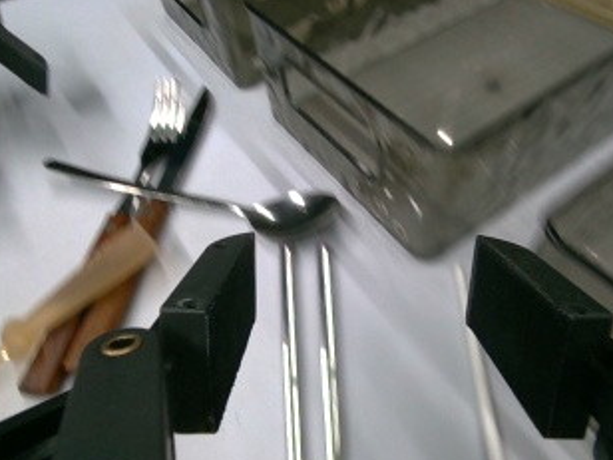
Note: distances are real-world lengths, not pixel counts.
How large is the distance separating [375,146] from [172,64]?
8.87 inches

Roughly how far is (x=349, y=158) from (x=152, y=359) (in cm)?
16.7

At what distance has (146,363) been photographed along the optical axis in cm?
6.3

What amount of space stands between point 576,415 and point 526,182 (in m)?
0.163

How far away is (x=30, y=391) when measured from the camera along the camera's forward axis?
0.619 feet

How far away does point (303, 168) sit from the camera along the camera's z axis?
25.7 centimetres

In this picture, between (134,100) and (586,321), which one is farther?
(134,100)

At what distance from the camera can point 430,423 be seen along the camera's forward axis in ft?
0.555

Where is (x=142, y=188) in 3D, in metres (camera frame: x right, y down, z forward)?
(-0.094, -0.024, 0.251)

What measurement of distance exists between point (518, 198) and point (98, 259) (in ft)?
0.688

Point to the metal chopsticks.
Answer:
(331,371)

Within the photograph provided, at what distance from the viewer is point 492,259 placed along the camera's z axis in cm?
9.1

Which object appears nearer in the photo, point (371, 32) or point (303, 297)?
point (303, 297)

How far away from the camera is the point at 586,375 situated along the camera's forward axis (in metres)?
0.070

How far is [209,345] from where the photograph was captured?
73 millimetres

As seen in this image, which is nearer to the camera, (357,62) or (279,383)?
(279,383)

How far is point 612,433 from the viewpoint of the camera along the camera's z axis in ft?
0.211

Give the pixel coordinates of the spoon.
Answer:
(281, 214)

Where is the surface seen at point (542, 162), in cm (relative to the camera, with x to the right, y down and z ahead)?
(11.5, -3.3, 20.6)
